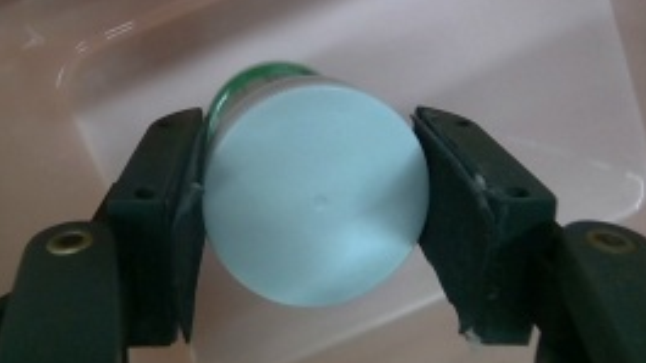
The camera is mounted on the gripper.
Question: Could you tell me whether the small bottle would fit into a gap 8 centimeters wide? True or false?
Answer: true

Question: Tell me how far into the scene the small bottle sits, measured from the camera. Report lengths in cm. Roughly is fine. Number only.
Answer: 9

